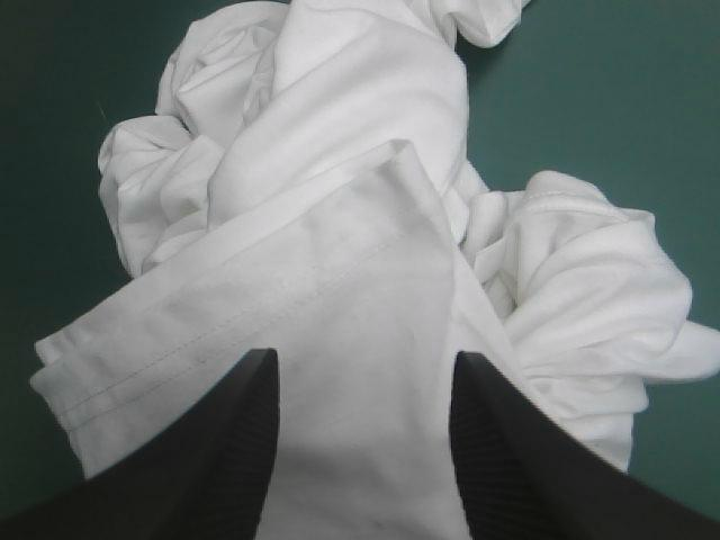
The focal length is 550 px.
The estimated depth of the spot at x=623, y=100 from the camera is twenty-five centimetres.
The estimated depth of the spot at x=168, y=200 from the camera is twenty-one centimetres.
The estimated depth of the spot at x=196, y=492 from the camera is seven centimetres.
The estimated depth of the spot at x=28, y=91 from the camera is twenty-five centimetres.
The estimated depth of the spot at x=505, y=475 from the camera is eight centimetres.
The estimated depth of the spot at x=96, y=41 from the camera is twenty-five centimetres.
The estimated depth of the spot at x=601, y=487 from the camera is seven centimetres.
